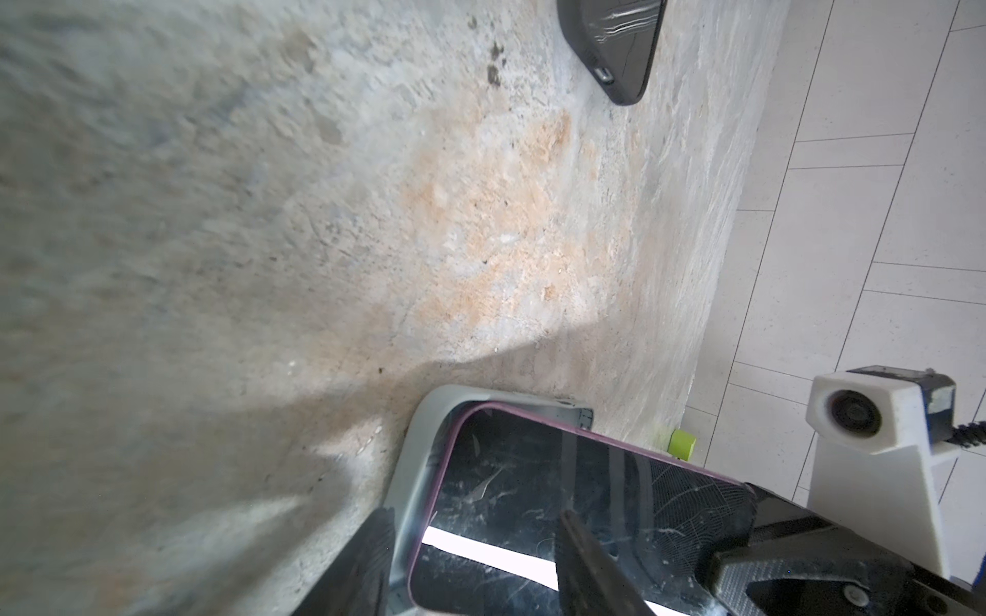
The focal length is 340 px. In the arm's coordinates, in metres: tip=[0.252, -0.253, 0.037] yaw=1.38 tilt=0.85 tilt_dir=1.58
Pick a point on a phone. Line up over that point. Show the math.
Phone: pixel (525, 467)
Spot straight below the gripper: (423, 490)
Gap right in the picture ~ 0.034 m
Gap up in the picture ~ -0.005 m (measured parallel to the ground, though from here the point appears above the landing spot)
Picture right, in the arm's axes = (cos(yaw), sin(yaw)) = (cos(1.38), sin(1.38)) = (0.190, 0.982)
Picture up, in the arm's axes = (-sin(yaw), cos(yaw)) = (-0.982, 0.190)
Move = gap right * picture right + gap up * picture up = 0.034 * (0.190, 0.982) + (-0.005) * (-0.982, 0.190) = (0.011, 0.032) m
Target = tip + move = (0.252, -0.253) + (0.011, 0.032) = (0.263, -0.221) m
Distance to move = sqrt(0.011**2 + 0.032**2) = 0.034 m
Already lined up (within 0.02 m)? 0.034 >= 0.02, so no
